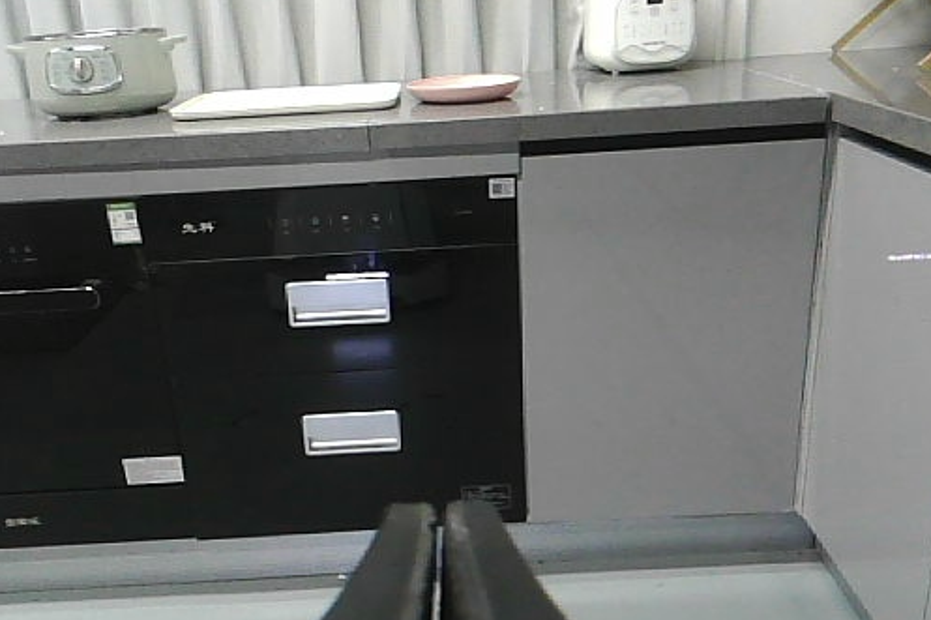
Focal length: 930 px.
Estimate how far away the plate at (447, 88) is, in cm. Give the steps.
Real size ≈ 17.9 cm
Edge pixels: (409, 88), (516, 88)
Size in the image = 516 − 409 = 107 px
Distance from the camera = focal length × real size / size in the image = 930 × 17.9 / 107 = 155.6 cm
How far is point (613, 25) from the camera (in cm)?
175.3
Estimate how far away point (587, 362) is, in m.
1.549
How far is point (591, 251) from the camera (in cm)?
147.4
